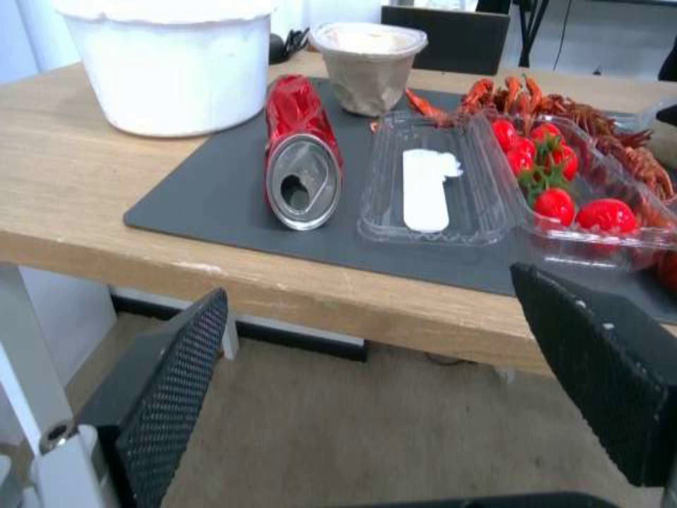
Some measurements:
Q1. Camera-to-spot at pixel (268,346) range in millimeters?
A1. 1193

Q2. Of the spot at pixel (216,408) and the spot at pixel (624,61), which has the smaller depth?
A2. spot at pixel (216,408)

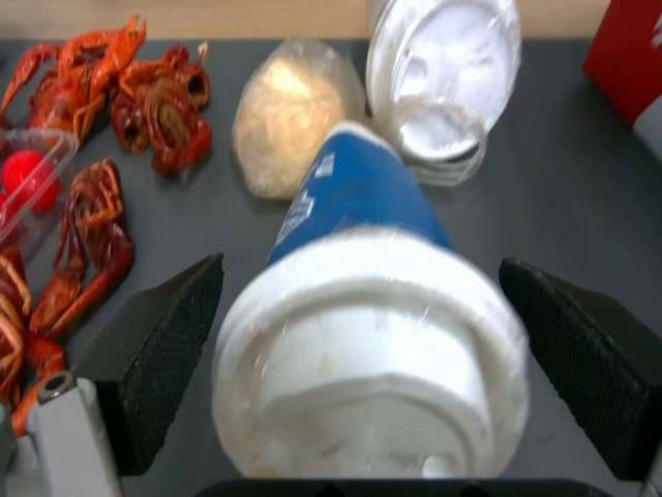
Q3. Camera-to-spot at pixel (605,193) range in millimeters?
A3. 200

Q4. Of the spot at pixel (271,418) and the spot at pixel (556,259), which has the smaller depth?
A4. spot at pixel (271,418)

